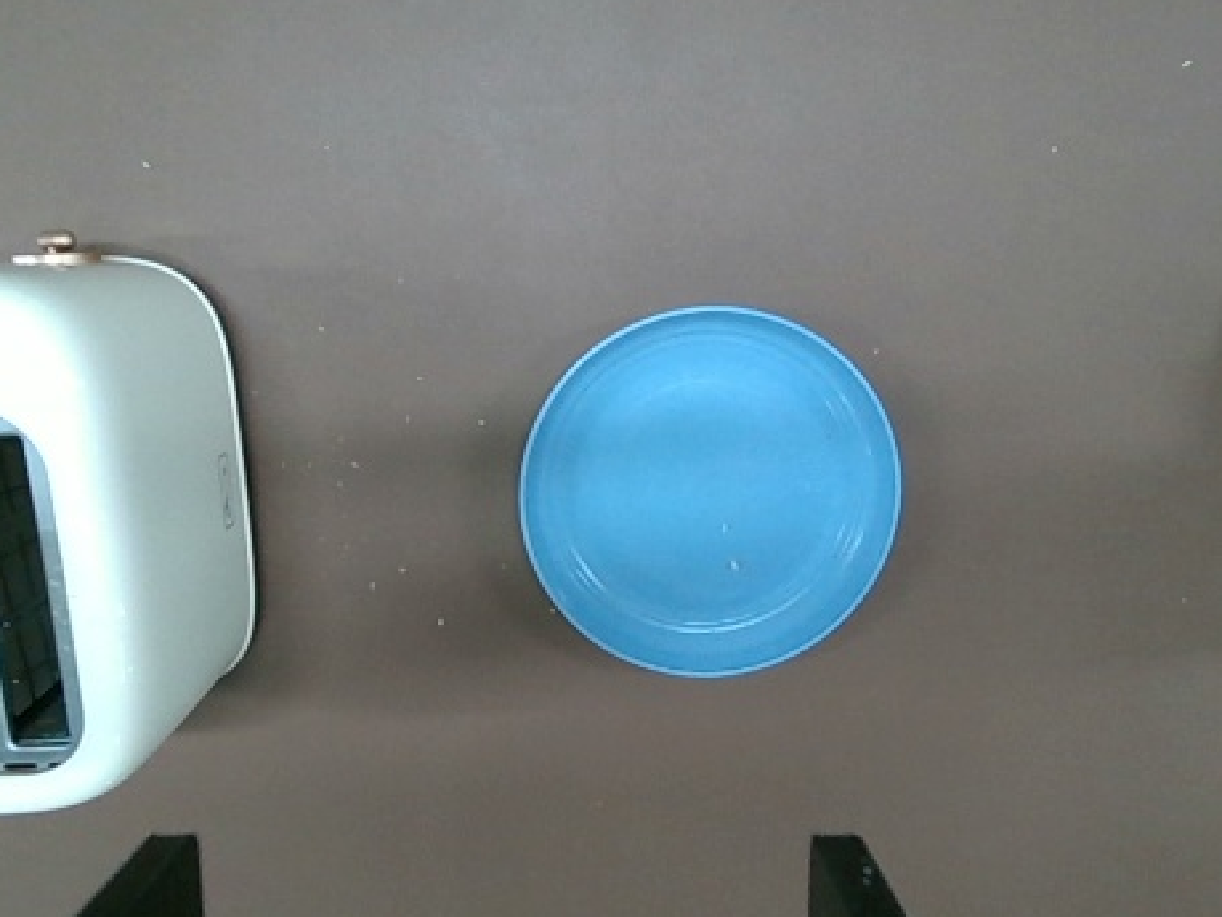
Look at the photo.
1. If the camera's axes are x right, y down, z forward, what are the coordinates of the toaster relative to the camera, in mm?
[-198, -30, 389]
